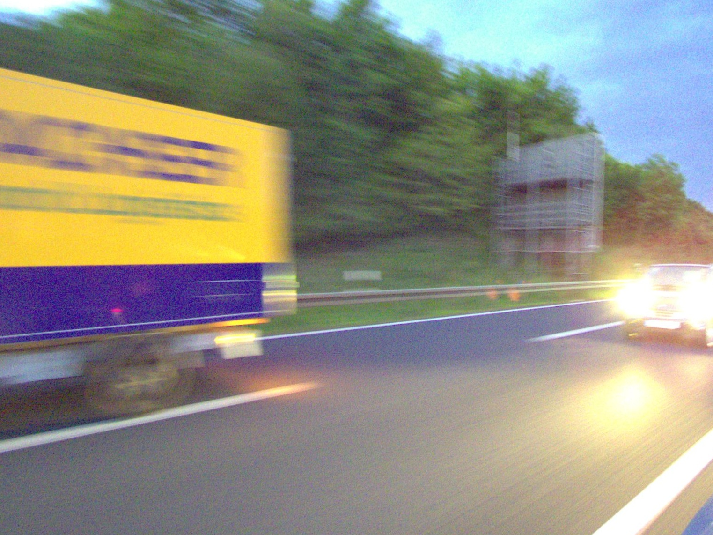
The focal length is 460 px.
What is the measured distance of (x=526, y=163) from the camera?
85.0 ft

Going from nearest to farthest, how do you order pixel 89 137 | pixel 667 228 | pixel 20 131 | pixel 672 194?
pixel 20 131
pixel 89 137
pixel 672 194
pixel 667 228

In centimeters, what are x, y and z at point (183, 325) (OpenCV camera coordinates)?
(-173, 56, 468)

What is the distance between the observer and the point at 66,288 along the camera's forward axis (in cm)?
401

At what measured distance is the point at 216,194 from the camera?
4.96 metres

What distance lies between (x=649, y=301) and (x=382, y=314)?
253 inches

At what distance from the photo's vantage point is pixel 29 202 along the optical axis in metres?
3.83

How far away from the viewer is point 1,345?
3741 mm

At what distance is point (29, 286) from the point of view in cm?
384

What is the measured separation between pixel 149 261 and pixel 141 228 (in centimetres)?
31

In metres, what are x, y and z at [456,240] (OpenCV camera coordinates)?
(5.44, -1.44, 25.32)

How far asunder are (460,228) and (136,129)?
2407 centimetres

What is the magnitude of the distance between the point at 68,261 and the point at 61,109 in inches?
49.6

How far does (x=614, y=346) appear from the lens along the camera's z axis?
8302 mm

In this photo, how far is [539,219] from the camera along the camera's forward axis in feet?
82.9

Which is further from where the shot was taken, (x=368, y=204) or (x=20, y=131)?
(x=368, y=204)

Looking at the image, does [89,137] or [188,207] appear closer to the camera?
[89,137]

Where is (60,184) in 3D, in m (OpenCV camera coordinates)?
(-2.55, -0.69, 4.01)

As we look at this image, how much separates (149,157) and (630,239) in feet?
152

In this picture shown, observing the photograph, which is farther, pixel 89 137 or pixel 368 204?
pixel 368 204

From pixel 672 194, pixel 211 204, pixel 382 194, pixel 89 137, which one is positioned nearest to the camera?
pixel 89 137

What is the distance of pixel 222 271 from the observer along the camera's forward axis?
16.3 ft

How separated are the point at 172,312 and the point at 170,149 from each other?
5.12ft
